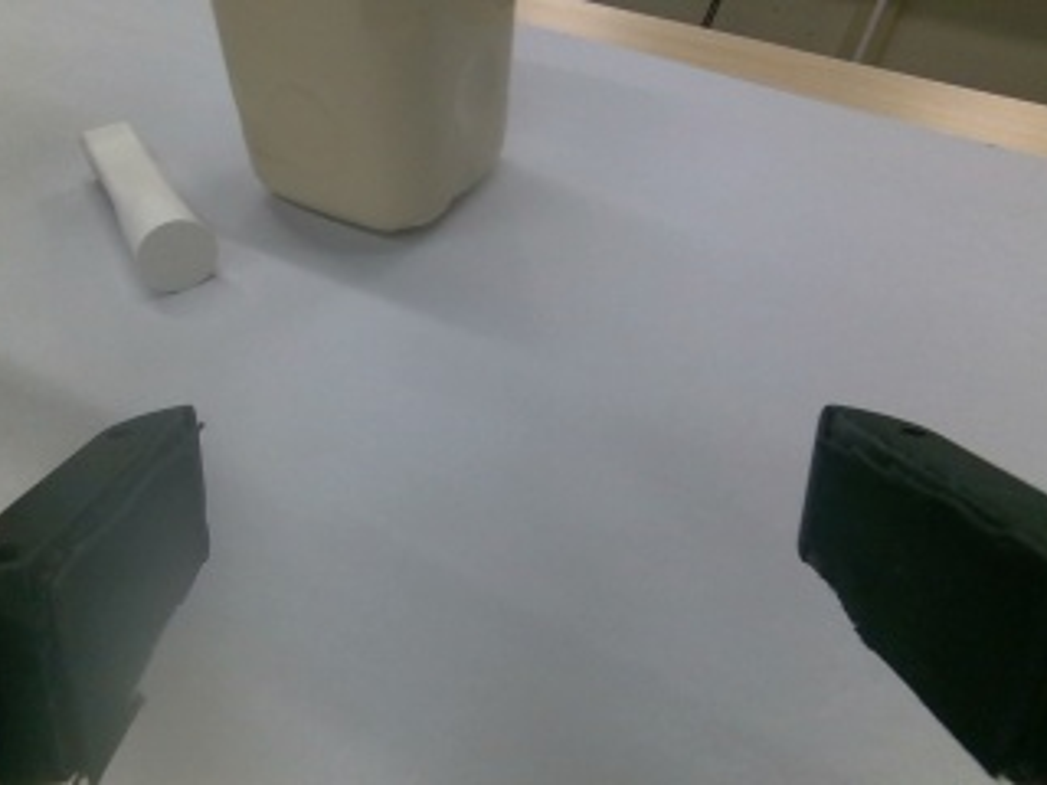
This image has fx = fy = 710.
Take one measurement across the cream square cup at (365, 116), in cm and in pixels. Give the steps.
Actual size ≈ 9.5 cm
Edges: (240, 116), (505, 116)
Size in pixels = 505 - 240 = 265 px
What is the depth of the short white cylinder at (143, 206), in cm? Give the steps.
Actual size ≈ 2.2 cm
Edges: (116, 218), (177, 193)
Size in pixels = √((177 - 116)² + (218 - 193)²) = 66 px
Depth = focal length · actual size / size in pixels = 710 · 2.2 / 66 = 23.7 cm
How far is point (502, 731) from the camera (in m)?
0.148
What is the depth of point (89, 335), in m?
0.229
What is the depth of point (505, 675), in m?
0.156
